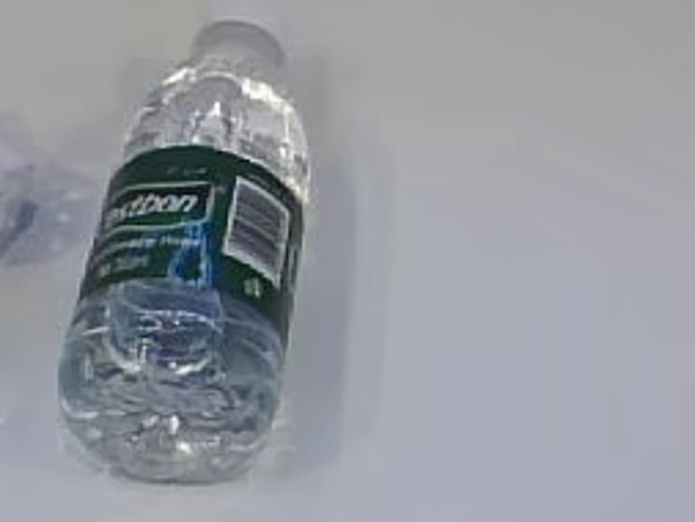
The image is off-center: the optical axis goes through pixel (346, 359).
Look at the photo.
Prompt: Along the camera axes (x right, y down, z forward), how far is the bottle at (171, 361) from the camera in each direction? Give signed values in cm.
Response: (-4.6, 0.1, 35.7)

